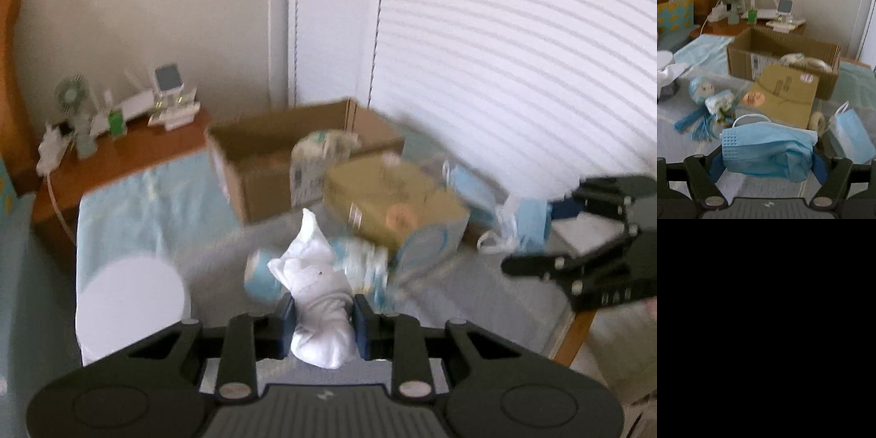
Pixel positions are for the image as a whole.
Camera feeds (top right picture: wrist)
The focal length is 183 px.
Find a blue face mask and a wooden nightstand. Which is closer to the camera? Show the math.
Blue face mask: at (768, 149), depth: about 11.5 cm
Wooden nightstand: at (726, 27), depth: about 80.5 cm
Comparison: 11.5 < 80.5
Answer: blue face mask
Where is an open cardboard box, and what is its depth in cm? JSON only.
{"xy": [783, 48], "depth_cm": 44.7}
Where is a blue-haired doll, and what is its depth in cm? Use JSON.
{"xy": [707, 99], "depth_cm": 29.3}
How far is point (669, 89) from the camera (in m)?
0.331
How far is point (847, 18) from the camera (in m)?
0.874
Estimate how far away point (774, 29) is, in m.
0.792
